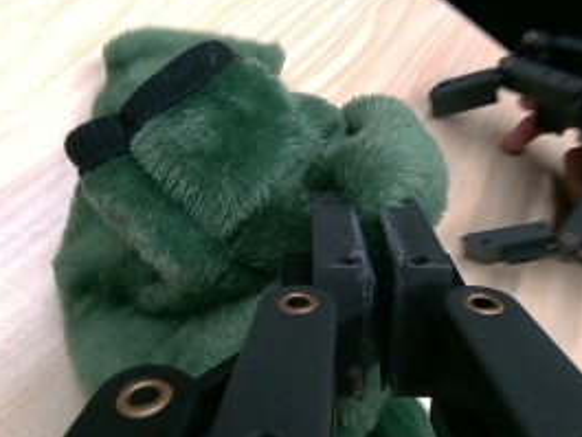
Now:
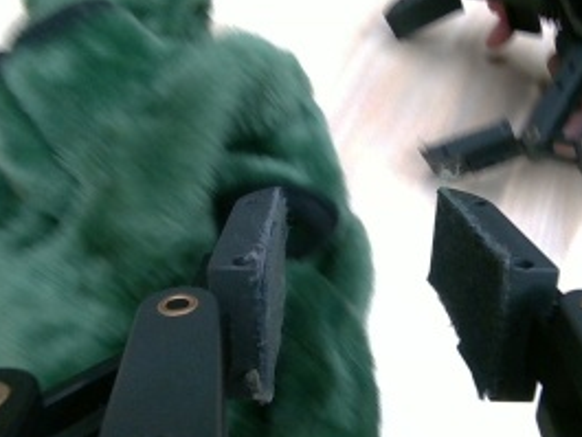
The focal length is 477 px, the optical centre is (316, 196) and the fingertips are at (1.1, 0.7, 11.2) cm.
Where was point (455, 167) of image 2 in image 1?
[492, 257]
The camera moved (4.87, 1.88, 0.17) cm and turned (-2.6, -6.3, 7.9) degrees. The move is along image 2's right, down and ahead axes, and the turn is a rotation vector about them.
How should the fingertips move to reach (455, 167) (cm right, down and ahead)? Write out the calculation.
Same point in image 1: (492, 257)
Lens distortion: small
With the camera's turn undone = (492, 257) rotated by (2.6, 6.3, -7.9) degrees = (559, 208)
Parallax in x = 559 - 455 = 104 px
Pixels from centre = 559 - 316 = 243 px
Depth = (focal length × move right - pixels from centre × move ahead) / parallax = (477 × 4.87 - 243 × 0.17) / 104 = (2322.99 - 41.31) / 104 = 2281.68 / 104 = 21.9 cm
Right of the camera = (x - centre x) × depth / focal length = (455 - 316) × 21.9 / 477 = 6.4 cm
Down from the camera = (y - centre y) × depth / focal length = (167 - 196) × 21.9 / 477 = -1.3 cm
From the fingertips = (right, down, depth) - fingertips = (6.4, -1.3, 21.9) - (1.1, 0.7, 11.2) = (5.3, -2.0, 10.7) cm
Between the fingers? no
